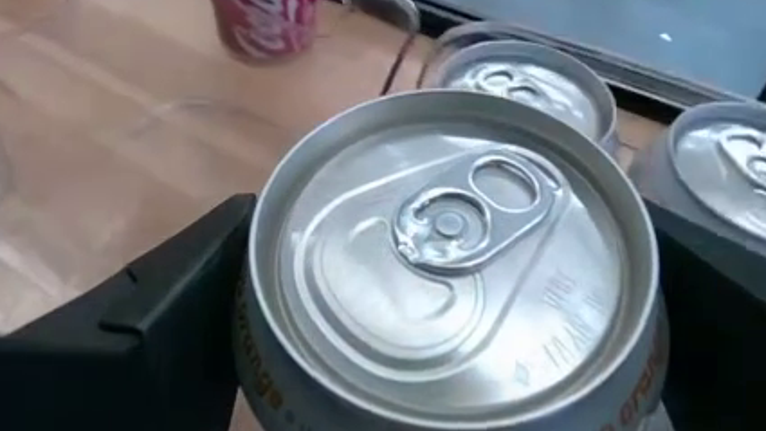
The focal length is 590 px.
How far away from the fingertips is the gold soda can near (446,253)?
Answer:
30 millimeters
